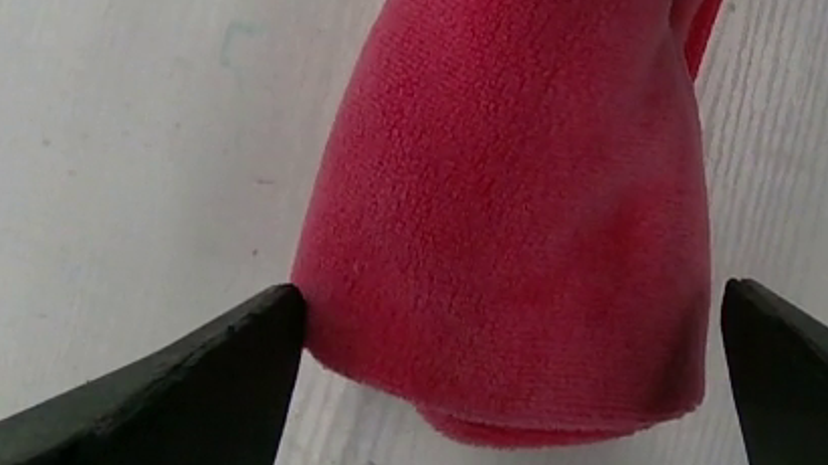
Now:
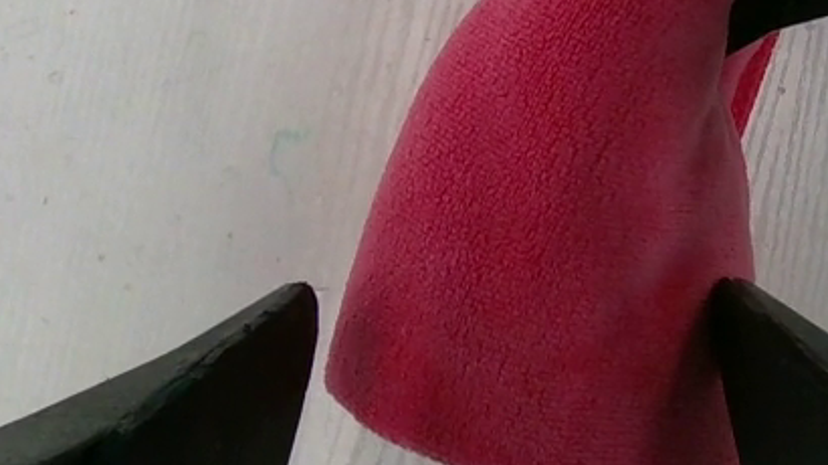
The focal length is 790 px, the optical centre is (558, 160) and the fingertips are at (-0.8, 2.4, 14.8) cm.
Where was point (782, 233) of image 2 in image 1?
[726, 147]
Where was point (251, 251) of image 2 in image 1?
[198, 142]
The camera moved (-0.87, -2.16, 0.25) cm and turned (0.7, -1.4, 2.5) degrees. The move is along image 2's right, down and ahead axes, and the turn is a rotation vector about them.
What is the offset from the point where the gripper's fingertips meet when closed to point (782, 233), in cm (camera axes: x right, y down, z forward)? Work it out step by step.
Match in image 1: (726, 147)
Lens distortion: small
Corrected for the turn = (726, 147) rotated by (-0.7, 1.4, -2.5) degrees = (746, 149)
Parallax in y = 149 - 233 = -84 px
Pixels from centre = 149 - 160 = -11 px
Depth = (focal length * move down - pixels from centre * move ahead) / parallax = (790 * (-2.16) - (-11) * 0.25) / (-84) = (-1706.4 - (-2.75)) / (-84) = -1703.65 / (-84) = 20.3 cm
Right of the camera = (x - centre x) * depth / focal length = (782 - 558) * 20.3 / 790 = 5.8 cm
Down from the camera = (y - centre y) * depth / focal length = (233 - 160) * 20.3 / 790 = 1.9 cm
Offset = (right, down, depth) - fingertips = (5.8, 1.9, 20.3) - (-0.8, 2.4, 14.8) = (6.6, -0.5, 5.5) cm
Would the fingertips close on that exact spot? no
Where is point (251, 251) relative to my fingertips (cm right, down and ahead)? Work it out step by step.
Match in image 1: (198, 142)
Lens distortion: small
Corrected for the turn = (198, 142) rotated by (-0.7, 1.4, -2.5) degrees = (221, 167)
Parallax in y = 167 - 251 = -84 px
Pixels from centre = 167 - 160 = 7 px
Depth = (focal length * move down - pixels from centre * move ahead) / parallax = (790 * (-2.16) - 7 * 0.25) / (-84) = (-1706.4 - 1.75) / (-84) = -1708.15 / (-84) = 20.3 cm
Right of the camera = (x - centre x) * depth / focal length = (251 - 558) * 20.3 / 790 = -7.9 cm
Down from the camera = (y - centre y) * depth / focal length = (251 - 160) * 20.3 / 790 = 2.3 cm
Offset = (right, down, depth) - fingertips = (-7.9, 2.3, 20.3) - (-0.8, 2.4, 14.8) = (-7.1, -0.1, 5.5) cm
Would the fingertips close on that exact spot? no
